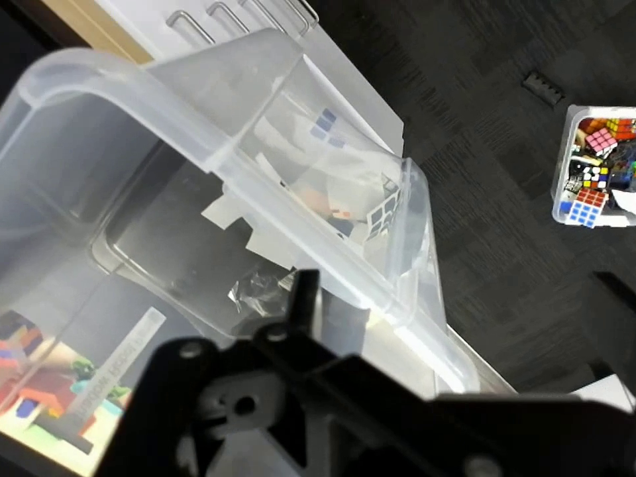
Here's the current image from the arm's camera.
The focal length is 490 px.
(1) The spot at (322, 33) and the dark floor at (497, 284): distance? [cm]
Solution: approximately 100.5 centimetres
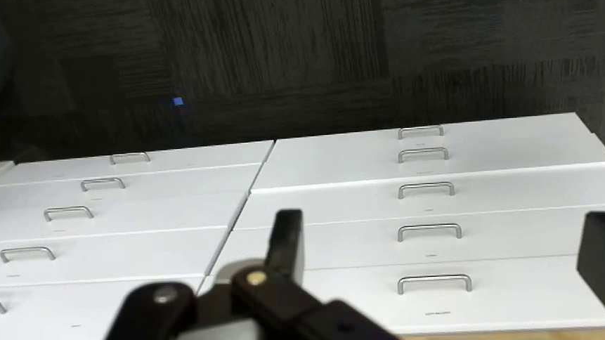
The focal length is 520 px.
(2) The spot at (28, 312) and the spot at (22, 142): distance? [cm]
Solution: approximately 96.9 centimetres
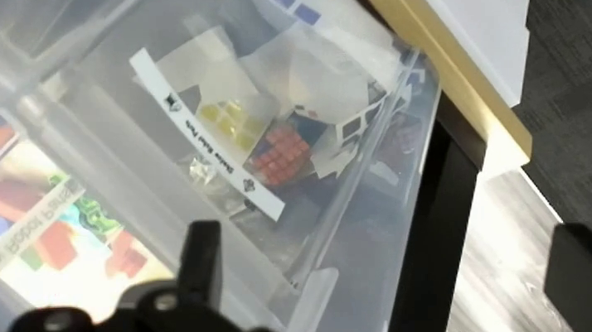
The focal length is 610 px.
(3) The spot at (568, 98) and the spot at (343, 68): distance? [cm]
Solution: approximately 117.0 centimetres
